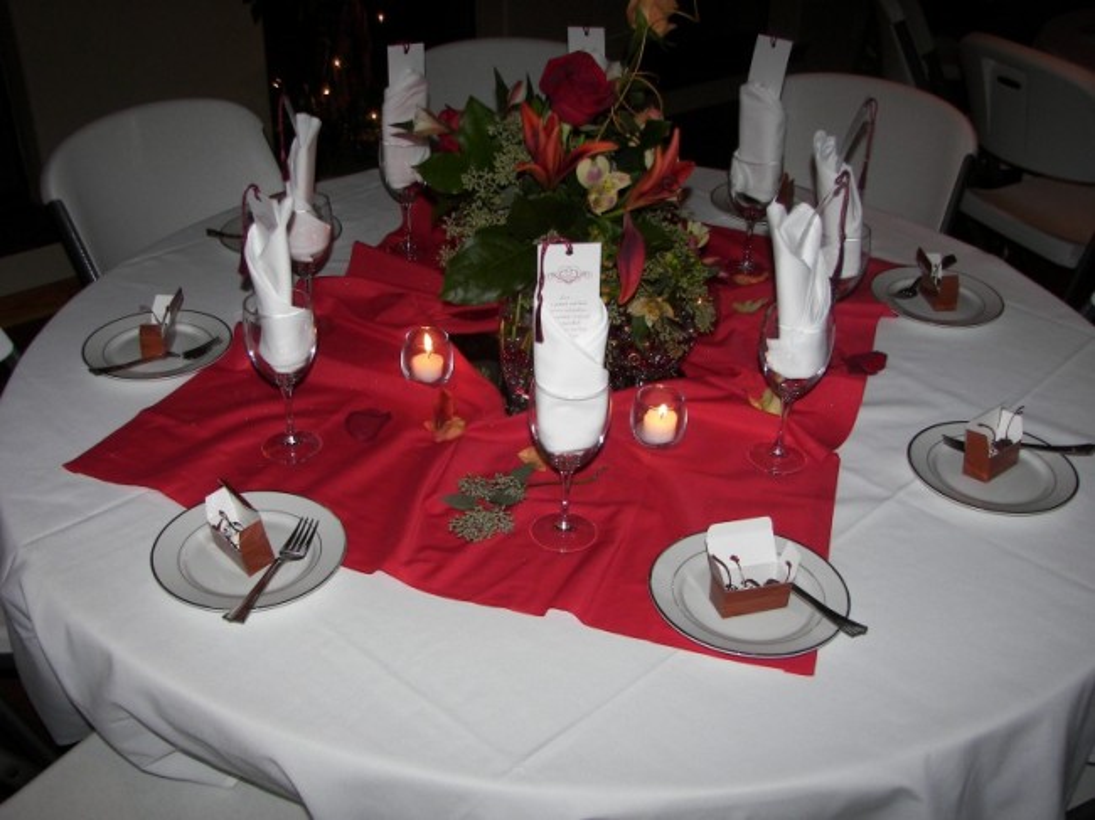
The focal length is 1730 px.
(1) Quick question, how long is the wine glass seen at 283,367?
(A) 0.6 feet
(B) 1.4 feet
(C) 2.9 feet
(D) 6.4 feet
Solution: (A)
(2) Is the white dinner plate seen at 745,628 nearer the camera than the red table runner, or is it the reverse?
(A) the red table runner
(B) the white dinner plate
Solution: (B)
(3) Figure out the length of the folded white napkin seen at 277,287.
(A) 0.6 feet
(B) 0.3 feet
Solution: (A)
